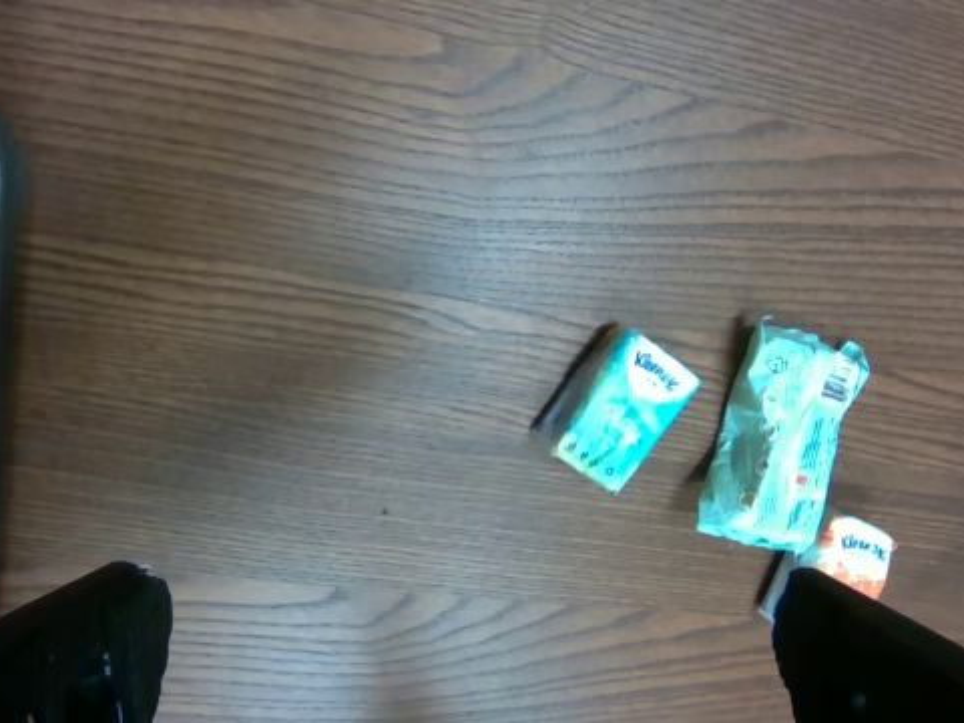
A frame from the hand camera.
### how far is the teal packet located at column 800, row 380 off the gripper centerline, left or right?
About 17.6 centimeters to the right.

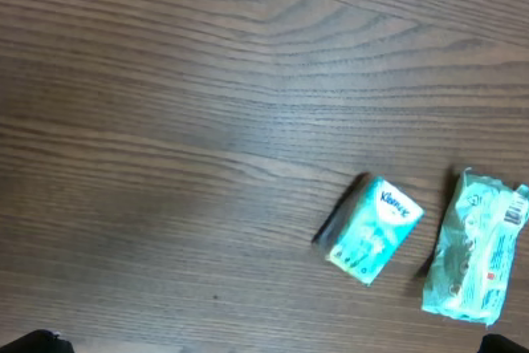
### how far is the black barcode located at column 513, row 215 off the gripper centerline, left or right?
About 19.9 centimeters to the right.

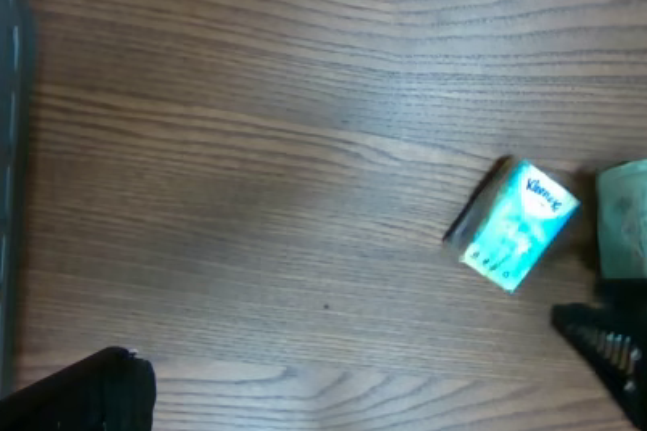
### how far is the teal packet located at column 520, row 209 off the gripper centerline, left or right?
About 8.0 centimeters to the right.

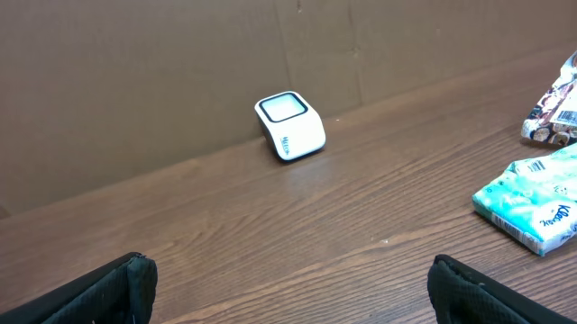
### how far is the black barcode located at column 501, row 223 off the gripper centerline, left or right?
About 20.6 centimeters to the right.

